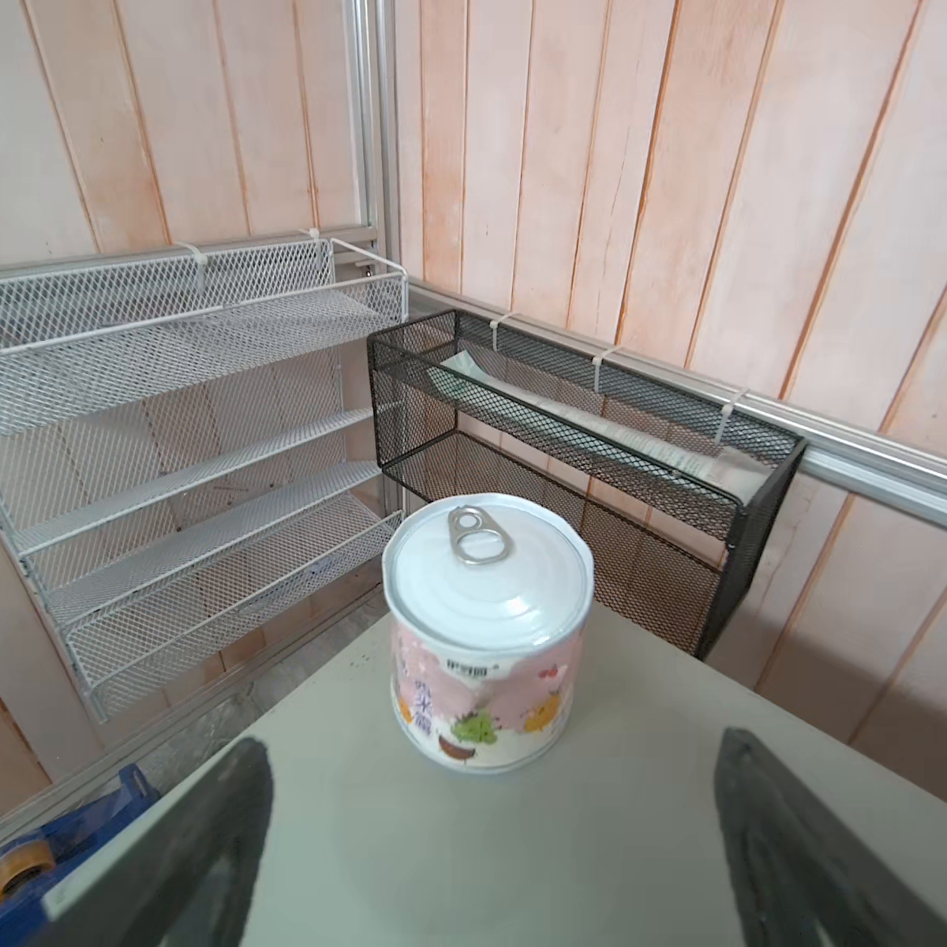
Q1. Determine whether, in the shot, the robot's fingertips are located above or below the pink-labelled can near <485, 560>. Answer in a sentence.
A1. The robot's fingertips appear below the pink-labelled can near <485, 560> in the shot.

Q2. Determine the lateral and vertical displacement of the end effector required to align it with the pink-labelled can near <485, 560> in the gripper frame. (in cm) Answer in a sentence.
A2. The in-plane displacement from the gripper axis to the pink-labelled can near <485, 560> amounts to 0.3 centimetres to the right and 2.7 centimetres down.

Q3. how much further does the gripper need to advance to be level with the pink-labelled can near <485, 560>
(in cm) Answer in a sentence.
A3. Moving straight along its axis, the tool tip reaches the level of the pink-labelled can near <485, 560> after 9.3 centimetres.

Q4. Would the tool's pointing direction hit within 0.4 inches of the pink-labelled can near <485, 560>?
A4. no

